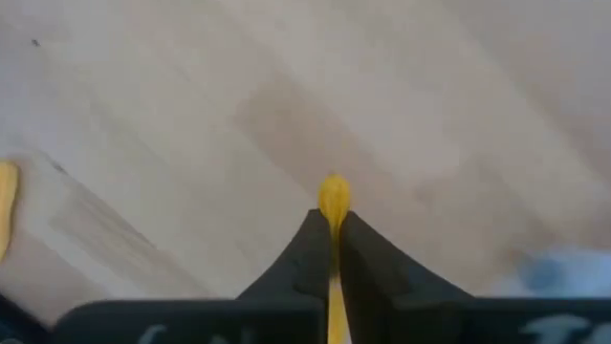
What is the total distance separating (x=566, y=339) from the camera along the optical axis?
0.04m

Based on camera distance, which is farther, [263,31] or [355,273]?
[263,31]

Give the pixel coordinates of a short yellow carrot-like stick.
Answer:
(333,199)

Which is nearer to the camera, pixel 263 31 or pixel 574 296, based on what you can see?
pixel 263 31

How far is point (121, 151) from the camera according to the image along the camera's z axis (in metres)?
0.20

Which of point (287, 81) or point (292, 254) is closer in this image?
point (292, 254)

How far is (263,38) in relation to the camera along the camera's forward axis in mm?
200

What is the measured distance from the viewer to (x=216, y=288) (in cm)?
21.8

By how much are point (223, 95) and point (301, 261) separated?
0.508 feet

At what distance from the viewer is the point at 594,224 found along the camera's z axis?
225 mm

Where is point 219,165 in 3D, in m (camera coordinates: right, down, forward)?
(-0.052, -0.004, 0.208)

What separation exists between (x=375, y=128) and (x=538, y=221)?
12.7cm

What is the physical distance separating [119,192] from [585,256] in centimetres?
30.6

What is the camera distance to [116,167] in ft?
0.68

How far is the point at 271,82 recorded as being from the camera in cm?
20.3

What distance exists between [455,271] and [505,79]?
0.13 meters

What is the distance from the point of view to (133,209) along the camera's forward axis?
0.687ft

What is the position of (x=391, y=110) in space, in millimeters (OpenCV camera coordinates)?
(53, -38, 209)
